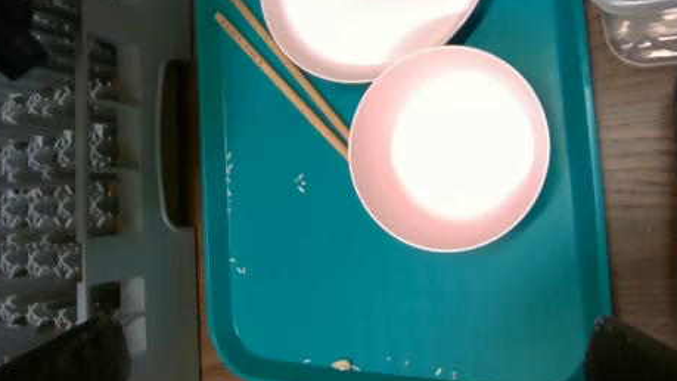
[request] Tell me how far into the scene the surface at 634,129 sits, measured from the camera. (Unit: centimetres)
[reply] 27 centimetres
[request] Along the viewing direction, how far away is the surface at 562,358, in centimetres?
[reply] 29 centimetres
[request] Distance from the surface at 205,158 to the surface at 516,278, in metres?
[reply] 0.27 metres
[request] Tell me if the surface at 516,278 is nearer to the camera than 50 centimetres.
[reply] Yep
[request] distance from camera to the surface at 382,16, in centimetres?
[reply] 34 centimetres
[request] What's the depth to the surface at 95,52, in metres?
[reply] 0.37 metres
